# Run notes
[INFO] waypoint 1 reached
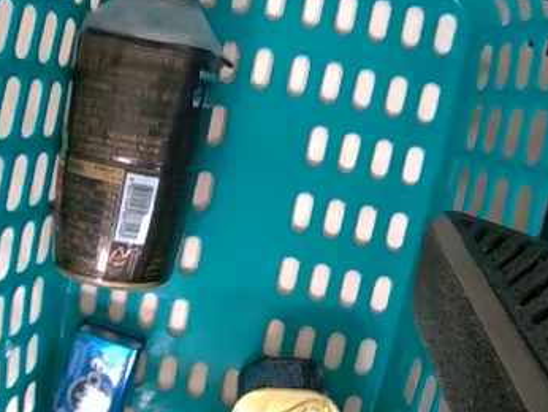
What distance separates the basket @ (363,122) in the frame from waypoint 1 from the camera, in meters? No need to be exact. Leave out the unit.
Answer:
0.34
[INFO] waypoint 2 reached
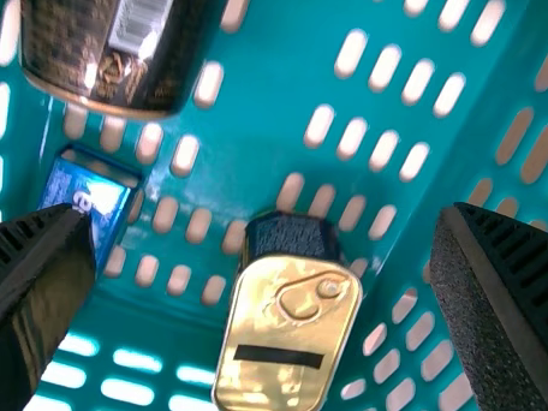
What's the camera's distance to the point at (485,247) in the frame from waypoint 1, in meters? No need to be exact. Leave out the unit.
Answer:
0.11
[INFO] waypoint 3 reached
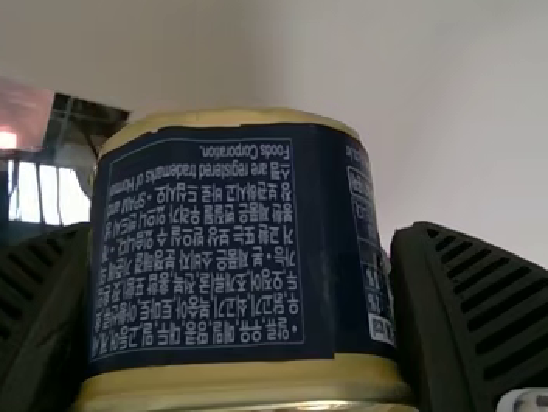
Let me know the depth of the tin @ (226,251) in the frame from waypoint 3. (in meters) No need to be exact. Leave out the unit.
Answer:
0.10
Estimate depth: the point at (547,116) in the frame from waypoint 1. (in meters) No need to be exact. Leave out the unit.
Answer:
0.25
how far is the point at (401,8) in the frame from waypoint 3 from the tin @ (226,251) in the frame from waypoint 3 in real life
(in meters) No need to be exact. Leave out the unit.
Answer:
0.11
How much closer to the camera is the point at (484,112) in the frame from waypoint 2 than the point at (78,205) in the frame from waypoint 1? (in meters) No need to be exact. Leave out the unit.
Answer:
0.07
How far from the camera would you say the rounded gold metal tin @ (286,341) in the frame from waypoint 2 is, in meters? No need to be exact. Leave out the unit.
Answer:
0.22
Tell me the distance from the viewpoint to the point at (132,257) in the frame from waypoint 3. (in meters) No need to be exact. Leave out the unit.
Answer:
0.10
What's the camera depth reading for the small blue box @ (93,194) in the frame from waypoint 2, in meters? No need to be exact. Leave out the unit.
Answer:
0.22
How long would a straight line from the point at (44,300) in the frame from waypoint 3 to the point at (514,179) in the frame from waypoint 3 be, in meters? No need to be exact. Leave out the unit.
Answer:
0.19
